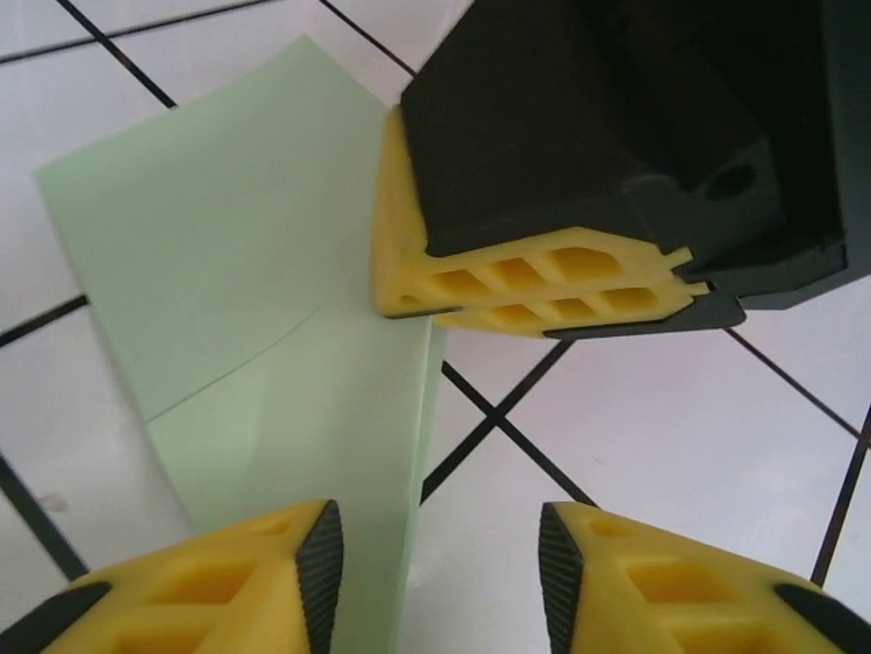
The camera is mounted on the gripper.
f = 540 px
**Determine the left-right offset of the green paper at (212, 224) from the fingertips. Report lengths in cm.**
left by 7.1 centimeters

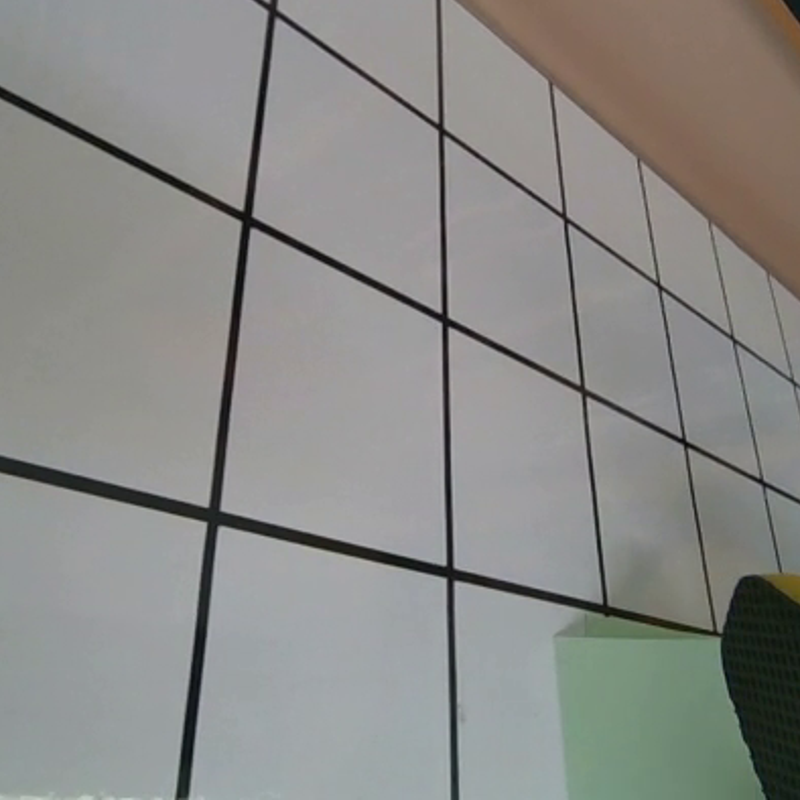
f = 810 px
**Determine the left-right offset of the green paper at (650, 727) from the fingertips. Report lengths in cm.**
right by 11.4 centimeters

